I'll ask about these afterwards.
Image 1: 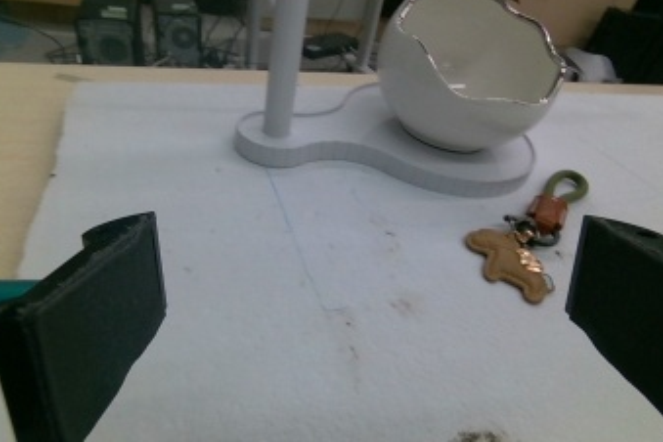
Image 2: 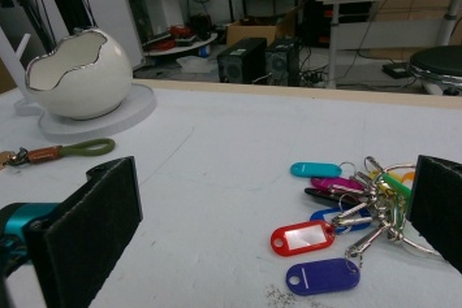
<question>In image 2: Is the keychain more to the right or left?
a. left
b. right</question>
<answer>a. left</answer>
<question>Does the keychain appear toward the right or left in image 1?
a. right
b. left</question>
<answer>a. right</answer>
